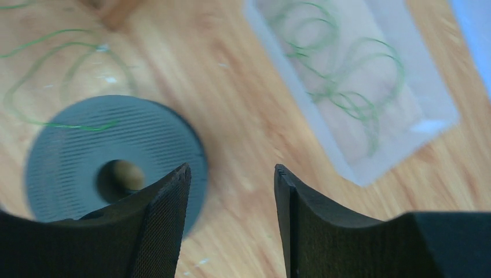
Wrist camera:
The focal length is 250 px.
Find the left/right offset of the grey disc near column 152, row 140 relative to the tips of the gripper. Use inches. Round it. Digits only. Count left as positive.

4

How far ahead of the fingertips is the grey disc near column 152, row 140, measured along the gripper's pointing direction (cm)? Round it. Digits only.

10

